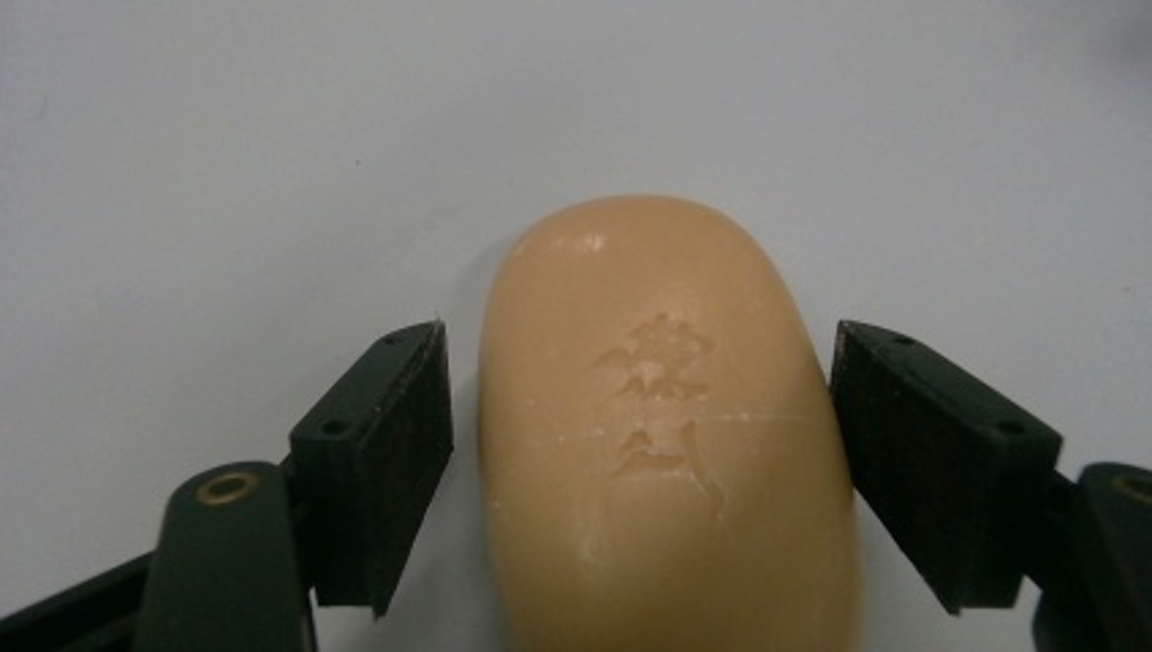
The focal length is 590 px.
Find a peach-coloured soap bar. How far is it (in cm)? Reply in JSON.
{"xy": [667, 468], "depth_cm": 7.3}
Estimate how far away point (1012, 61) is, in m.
0.153
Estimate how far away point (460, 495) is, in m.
0.097
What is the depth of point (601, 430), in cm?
7.6
